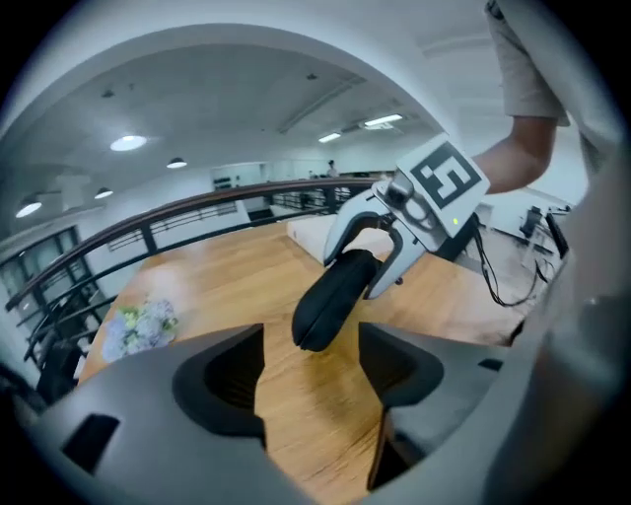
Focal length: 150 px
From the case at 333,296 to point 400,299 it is 8 in.
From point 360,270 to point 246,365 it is 6 in.
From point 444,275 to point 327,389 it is 15 in.
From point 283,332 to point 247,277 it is 8 in.
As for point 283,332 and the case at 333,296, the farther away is point 283,332.
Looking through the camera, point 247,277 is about 14 in away.
